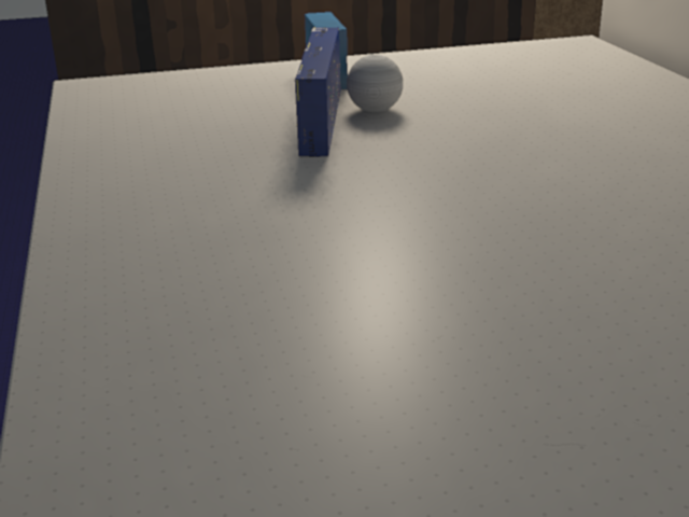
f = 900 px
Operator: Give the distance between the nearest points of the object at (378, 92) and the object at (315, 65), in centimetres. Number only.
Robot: 1.2
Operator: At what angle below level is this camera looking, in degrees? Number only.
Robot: 27
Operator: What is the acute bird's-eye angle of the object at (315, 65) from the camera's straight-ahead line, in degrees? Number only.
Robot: 3
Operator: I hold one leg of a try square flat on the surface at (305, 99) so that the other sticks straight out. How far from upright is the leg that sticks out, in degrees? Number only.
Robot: 90
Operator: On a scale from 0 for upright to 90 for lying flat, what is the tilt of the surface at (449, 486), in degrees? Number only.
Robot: 90
